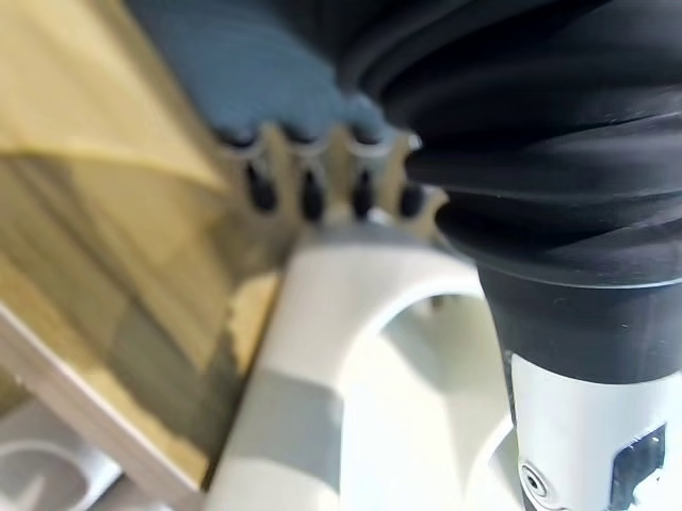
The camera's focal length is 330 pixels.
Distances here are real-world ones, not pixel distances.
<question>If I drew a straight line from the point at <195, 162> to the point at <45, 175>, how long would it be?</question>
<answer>51 millimeters</answer>
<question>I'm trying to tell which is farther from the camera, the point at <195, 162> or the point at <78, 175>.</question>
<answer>the point at <195, 162></answer>
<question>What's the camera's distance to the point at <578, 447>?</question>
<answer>71 millimeters</answer>
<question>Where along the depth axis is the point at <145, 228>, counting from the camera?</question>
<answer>109 millimeters</answer>
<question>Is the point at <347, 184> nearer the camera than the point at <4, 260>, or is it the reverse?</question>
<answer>the point at <4, 260></answer>
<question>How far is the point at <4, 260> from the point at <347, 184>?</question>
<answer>104 millimeters</answer>
